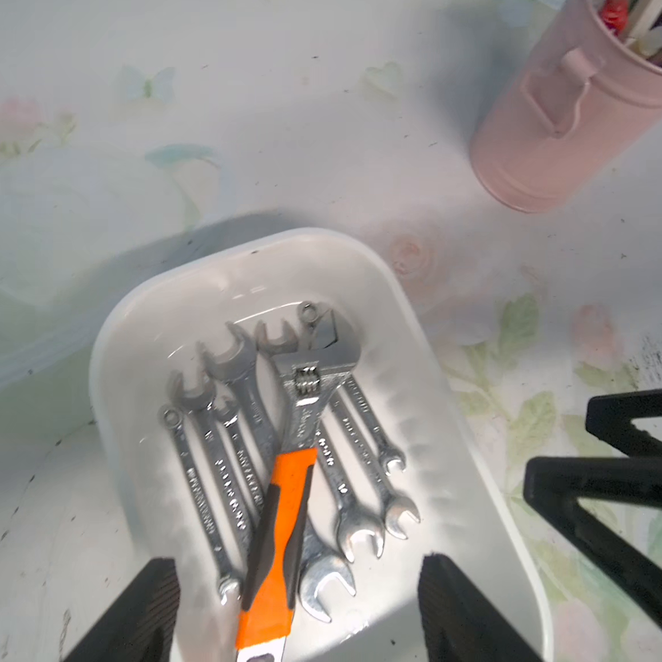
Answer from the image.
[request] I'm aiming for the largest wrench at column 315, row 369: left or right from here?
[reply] right
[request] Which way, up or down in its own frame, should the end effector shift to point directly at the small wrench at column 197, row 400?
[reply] down
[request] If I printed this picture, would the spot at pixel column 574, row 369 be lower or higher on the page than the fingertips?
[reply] higher
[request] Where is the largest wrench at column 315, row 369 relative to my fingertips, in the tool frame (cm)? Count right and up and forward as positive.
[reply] 1.2, -4.3, 15.6
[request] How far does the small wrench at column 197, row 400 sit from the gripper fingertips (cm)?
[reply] 16.0
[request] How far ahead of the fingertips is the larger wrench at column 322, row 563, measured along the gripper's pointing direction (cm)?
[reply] 8.6
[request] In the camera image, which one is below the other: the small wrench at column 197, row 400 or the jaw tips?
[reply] the jaw tips
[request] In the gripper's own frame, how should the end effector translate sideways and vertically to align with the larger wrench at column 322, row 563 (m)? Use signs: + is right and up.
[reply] 0.015, -0.125
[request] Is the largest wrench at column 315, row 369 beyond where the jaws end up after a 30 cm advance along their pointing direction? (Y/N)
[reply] N
